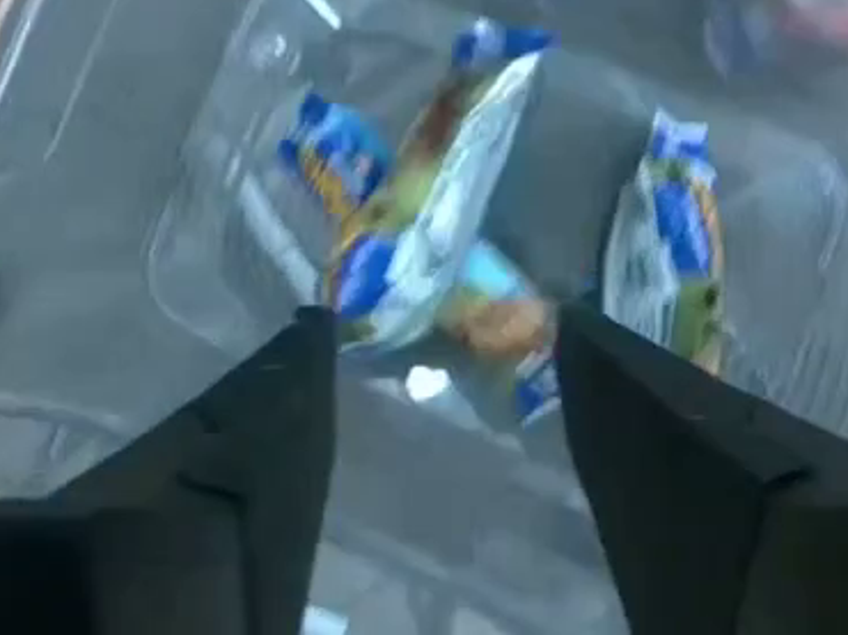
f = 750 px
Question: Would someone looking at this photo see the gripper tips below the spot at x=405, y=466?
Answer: No.

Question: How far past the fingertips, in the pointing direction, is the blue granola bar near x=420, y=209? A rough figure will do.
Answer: Moving straight along its axis, the tool tip reaches the level of the blue granola bar near x=420, y=209 after 0.12m.

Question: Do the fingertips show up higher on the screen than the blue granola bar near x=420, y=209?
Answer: No.

